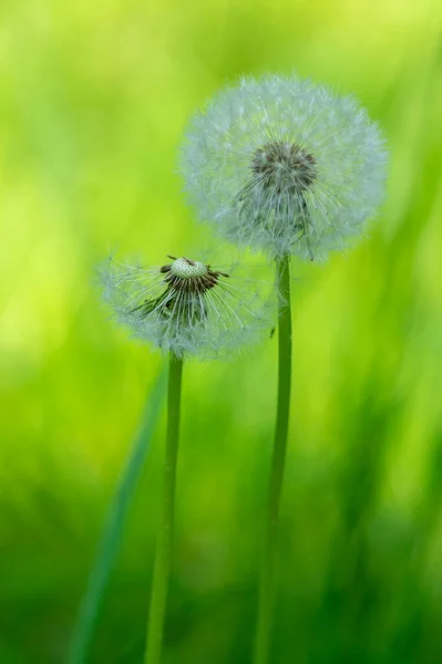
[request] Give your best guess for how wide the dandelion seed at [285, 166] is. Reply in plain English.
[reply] That'd be about 4.5 cm.
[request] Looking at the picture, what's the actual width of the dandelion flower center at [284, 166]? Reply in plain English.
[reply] Best guess: 1.4 cm.
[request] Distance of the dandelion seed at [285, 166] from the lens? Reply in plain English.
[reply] It's roughly 34.4 cm from the lens.
